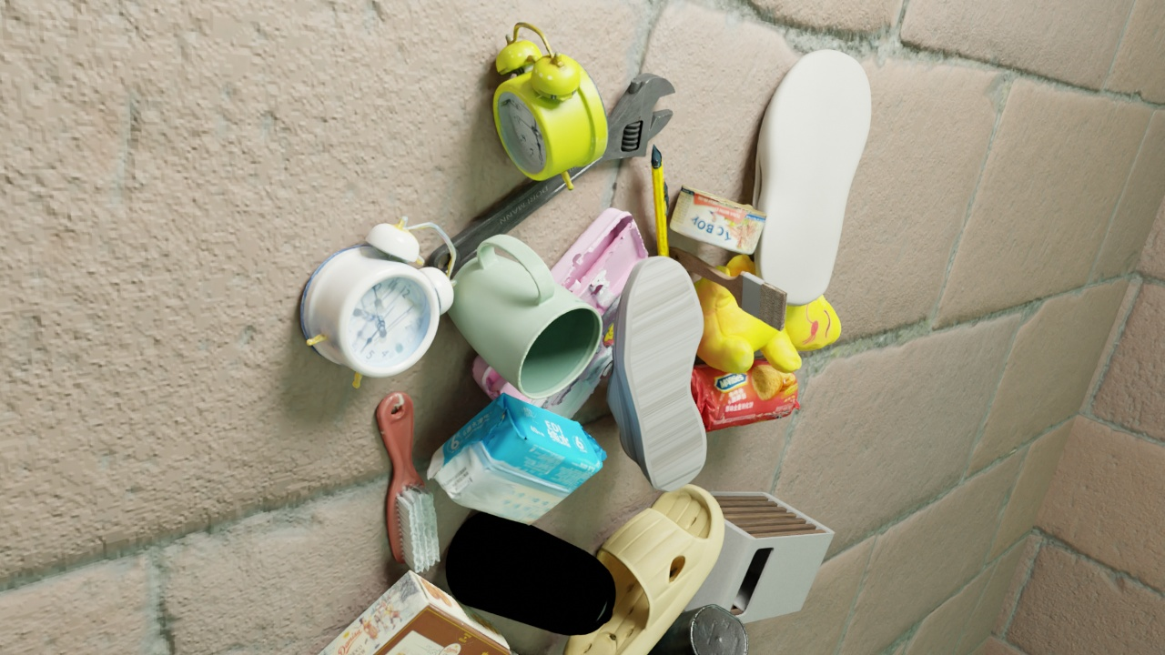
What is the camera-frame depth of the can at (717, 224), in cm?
79.5
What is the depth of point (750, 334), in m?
0.856
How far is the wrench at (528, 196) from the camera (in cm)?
68.3
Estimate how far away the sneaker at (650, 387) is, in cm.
78.6
